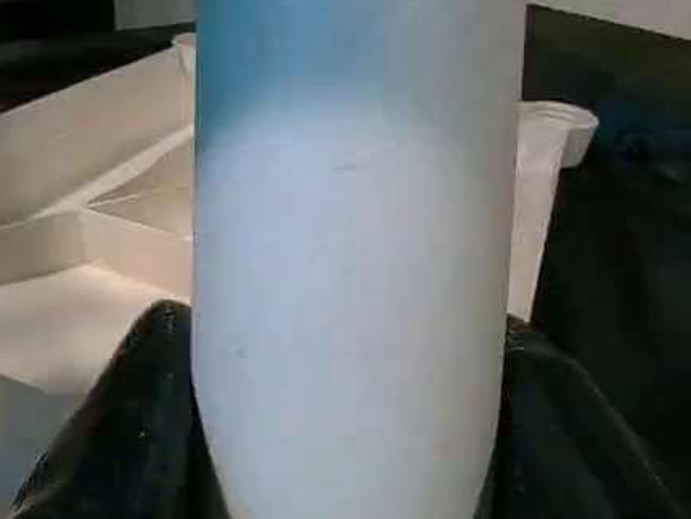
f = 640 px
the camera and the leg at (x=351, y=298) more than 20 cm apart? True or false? False.
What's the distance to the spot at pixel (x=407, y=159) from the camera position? Approx. 6.9 cm.
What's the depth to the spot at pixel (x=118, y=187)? Approx. 35.9 cm.
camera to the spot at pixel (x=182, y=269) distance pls Approx. 29.8 cm.
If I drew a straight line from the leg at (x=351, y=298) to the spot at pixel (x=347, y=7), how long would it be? Approx. 3.1 cm.
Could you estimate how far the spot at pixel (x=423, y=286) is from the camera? Approx. 7.0 cm.
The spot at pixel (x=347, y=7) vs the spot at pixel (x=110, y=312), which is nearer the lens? The spot at pixel (x=347, y=7).
